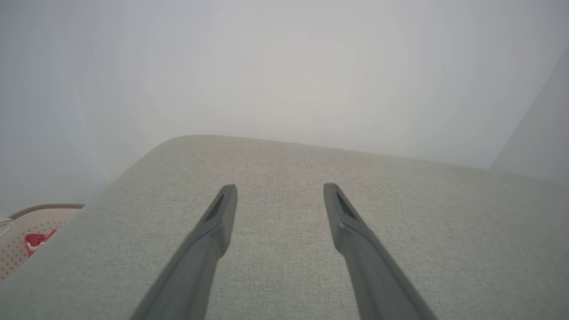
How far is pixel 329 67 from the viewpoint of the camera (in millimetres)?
581

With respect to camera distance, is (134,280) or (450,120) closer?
(134,280)

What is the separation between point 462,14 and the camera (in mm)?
506

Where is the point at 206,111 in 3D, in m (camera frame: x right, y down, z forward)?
(-0.226, -0.126, 0.647)

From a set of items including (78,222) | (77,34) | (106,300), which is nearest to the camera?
(106,300)

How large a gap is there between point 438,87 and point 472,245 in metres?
0.487

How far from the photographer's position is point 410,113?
0.634 metres

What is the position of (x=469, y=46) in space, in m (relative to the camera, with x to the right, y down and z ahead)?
(0.485, -0.281, 0.544)

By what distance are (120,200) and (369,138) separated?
629 millimetres

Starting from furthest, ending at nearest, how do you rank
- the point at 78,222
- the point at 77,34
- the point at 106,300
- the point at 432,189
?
the point at 77,34 > the point at 432,189 > the point at 78,222 > the point at 106,300

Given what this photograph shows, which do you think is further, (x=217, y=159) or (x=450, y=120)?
(x=450, y=120)

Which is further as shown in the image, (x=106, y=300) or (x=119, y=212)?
(x=119, y=212)

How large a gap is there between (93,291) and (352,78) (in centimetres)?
63.8

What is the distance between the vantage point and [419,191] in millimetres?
358

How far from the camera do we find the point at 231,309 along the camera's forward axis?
0.197 metres

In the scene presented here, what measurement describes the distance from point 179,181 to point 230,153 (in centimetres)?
11.6

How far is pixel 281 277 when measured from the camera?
222 millimetres

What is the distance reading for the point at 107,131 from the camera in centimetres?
68.4

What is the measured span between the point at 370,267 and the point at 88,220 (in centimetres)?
33.4

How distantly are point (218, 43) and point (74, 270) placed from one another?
0.536 meters

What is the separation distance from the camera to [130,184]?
1.068ft

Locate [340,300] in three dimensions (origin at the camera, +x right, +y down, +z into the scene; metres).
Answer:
(0.056, 0.143, 0.209)

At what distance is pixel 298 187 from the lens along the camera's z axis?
338 millimetres
